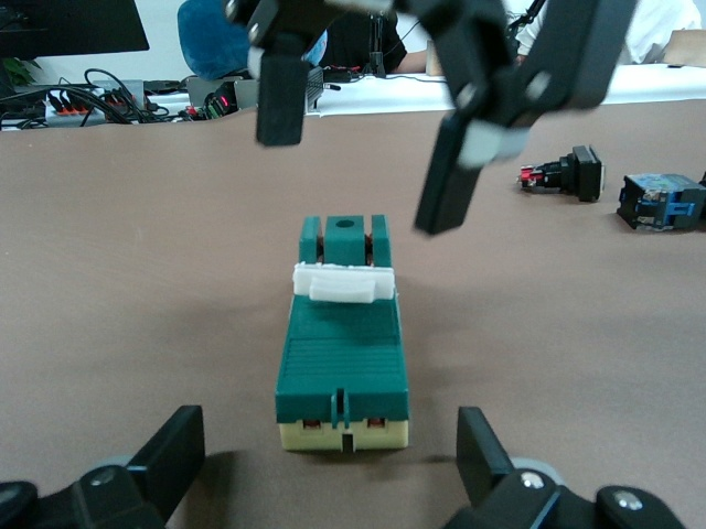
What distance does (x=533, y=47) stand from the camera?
12.5 centimetres

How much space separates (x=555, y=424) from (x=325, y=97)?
0.874 m

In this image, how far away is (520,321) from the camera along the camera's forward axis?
0.211 metres

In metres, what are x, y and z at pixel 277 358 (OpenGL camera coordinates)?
(-0.036, -0.041, -0.193)

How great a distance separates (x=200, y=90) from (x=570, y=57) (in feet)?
2.942

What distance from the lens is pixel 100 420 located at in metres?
0.165

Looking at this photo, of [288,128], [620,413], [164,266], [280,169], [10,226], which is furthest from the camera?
[280,169]

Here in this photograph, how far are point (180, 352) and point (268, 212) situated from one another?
16.9 cm

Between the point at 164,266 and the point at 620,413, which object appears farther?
the point at 164,266

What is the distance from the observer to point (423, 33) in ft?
0.464

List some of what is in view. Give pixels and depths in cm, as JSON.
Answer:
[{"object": "white lever", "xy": [343, 283], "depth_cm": 15.5}]

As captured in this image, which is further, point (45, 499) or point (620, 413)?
point (620, 413)

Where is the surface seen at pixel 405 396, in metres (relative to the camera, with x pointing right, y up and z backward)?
(0.016, -0.040, -0.136)

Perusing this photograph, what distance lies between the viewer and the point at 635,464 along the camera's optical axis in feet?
0.464

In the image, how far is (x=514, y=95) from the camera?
5.11 inches

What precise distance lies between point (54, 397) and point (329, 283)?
127 millimetres

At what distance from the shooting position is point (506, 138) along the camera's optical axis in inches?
5.44

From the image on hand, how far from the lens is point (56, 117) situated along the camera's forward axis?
71.5cm
